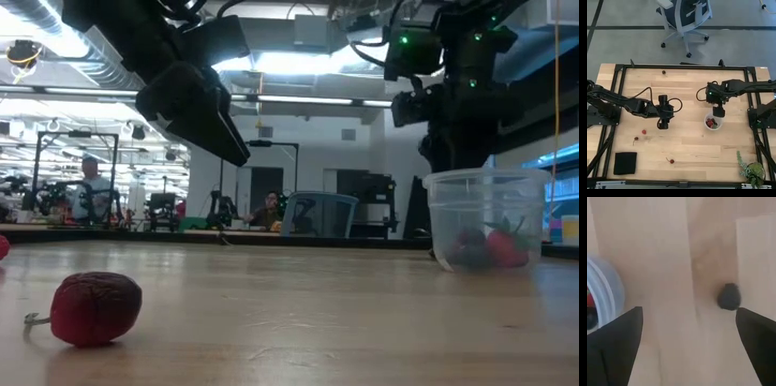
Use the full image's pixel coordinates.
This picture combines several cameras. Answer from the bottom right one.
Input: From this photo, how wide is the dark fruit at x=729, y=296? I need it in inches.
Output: approx. 0.9 inches
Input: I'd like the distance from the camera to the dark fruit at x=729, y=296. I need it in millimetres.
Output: approx. 175 millimetres
